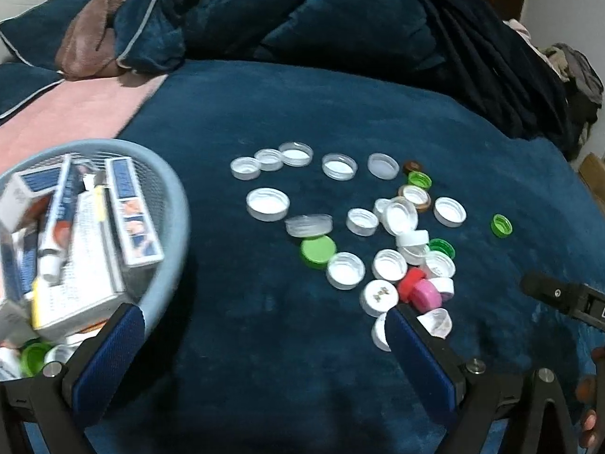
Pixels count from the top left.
Q1. After a horizontal flip of the picture, which one should I tell a viewer is the rightmost, the pink cap at (426, 298) or the green cap at (316, 251)?
A1. the green cap

Q2. Sorting the image centre and the pink cap at (426, 298) by x descending, which comes first, the centre or the object?
A2. the object

Q3. If an object at the centre and the basket at (170, 190) were listed from left to right, would the basket at (170, 190) be listed before or after the centre object?
A3. before

